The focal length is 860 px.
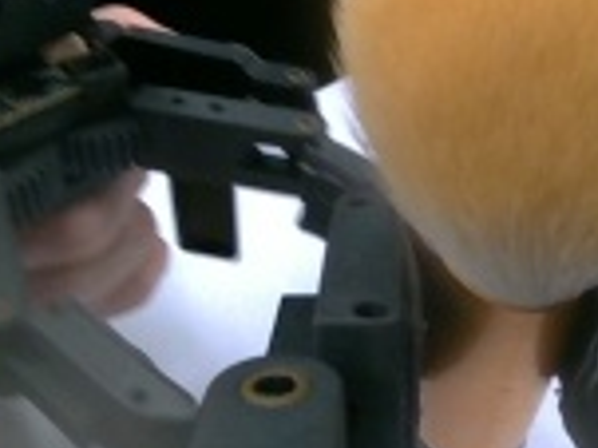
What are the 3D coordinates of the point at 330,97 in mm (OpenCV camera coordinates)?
(20, -73, 497)

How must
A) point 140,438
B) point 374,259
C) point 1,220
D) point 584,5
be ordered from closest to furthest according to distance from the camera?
point 584,5
point 374,259
point 140,438
point 1,220

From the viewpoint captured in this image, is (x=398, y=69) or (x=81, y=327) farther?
(x=81, y=327)

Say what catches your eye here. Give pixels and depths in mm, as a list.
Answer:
- makeup brush (532, 61): 58 mm

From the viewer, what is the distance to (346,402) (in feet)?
0.25

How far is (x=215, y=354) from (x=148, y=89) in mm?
148

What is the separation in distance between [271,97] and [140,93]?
3.3 cm

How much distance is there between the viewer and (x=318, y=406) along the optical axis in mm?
68

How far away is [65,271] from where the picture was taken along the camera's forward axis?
244 mm

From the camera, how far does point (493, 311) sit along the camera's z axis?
0.09 m

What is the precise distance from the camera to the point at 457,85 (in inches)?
2.34

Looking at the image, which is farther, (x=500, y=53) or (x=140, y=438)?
(x=140, y=438)

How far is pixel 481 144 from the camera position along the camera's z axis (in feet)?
0.20

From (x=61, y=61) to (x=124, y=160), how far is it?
2.9 cm

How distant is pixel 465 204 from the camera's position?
6.5 cm

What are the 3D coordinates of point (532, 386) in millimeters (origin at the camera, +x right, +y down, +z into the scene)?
(27, 18, 95)

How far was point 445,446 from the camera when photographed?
0.11 m

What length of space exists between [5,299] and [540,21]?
5.09 inches
